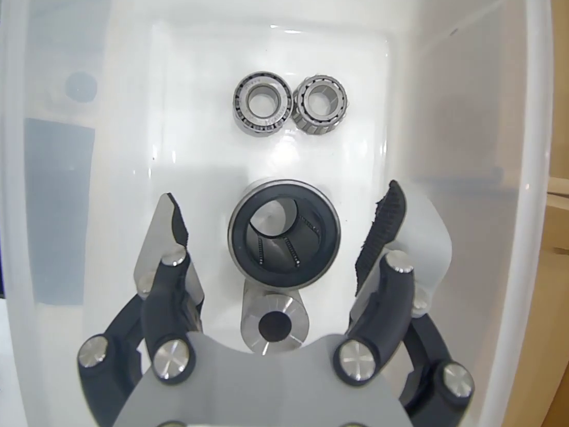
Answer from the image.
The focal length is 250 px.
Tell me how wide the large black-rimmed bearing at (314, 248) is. 2.0 inches
